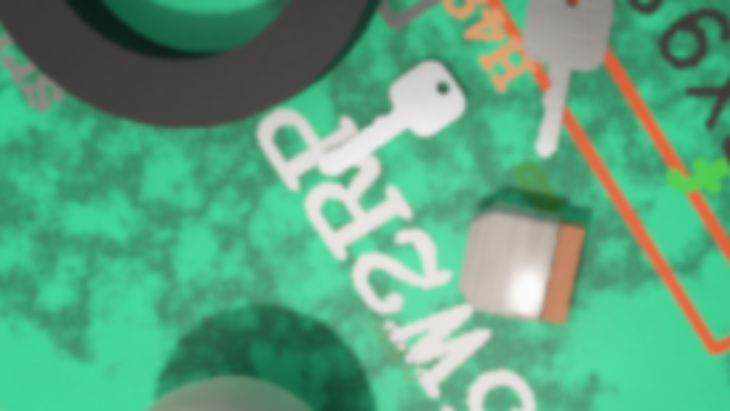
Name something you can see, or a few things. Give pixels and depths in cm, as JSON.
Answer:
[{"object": "plug", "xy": [521, 261], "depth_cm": 38.3}, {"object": "key", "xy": [563, 40], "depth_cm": 37.7}]

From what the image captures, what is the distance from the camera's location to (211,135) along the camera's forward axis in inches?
16.05

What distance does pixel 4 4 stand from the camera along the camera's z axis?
0.386 metres

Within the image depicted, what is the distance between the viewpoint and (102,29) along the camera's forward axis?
388mm

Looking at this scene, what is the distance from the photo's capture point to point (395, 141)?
397mm

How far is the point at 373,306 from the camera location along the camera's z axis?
40.9 centimetres

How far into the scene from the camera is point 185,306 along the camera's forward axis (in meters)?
0.421
